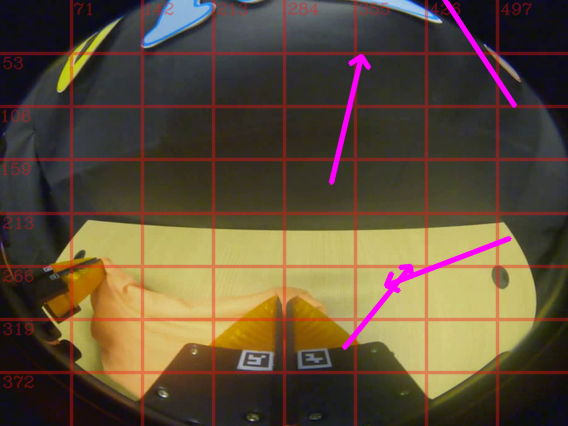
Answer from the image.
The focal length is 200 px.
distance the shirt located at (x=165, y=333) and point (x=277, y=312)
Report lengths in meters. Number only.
0.198

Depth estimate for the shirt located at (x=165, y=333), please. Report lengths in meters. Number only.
0.179

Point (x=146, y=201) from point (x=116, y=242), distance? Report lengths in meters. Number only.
0.163

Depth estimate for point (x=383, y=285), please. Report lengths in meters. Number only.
0.230

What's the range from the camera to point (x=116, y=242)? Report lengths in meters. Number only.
0.366

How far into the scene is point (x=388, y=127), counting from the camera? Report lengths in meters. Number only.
0.240

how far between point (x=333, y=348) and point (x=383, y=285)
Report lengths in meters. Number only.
0.206

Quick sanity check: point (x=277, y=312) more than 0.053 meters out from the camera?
yes

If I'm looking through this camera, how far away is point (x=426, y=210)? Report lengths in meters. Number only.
0.323

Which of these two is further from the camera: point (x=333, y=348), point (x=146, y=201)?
point (x=146, y=201)

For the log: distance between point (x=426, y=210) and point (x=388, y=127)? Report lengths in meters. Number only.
0.209

